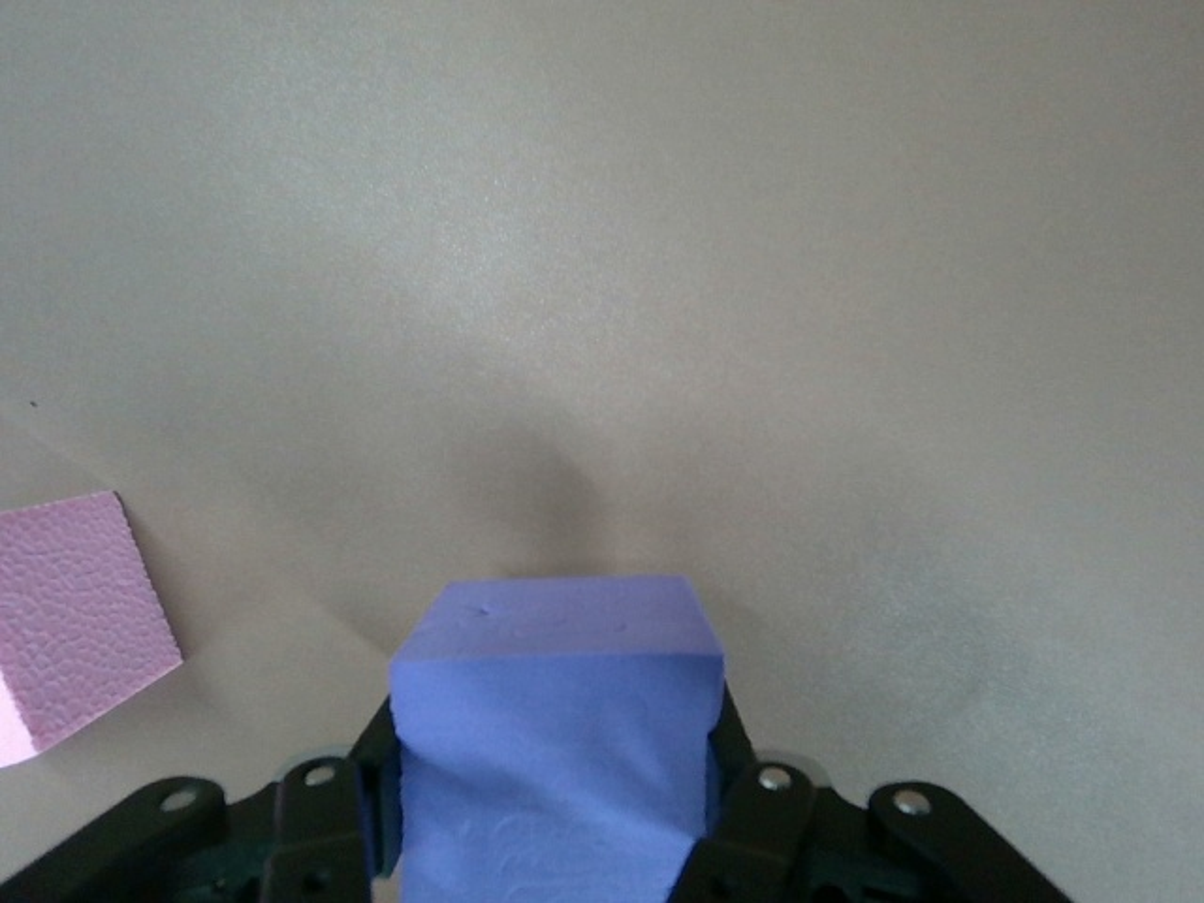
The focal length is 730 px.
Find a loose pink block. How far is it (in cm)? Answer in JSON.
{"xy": [66, 621], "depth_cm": 19.6}
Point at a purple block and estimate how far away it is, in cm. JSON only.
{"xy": [555, 725], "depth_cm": 13.3}
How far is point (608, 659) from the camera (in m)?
0.13
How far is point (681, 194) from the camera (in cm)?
21.5
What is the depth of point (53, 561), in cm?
19.9
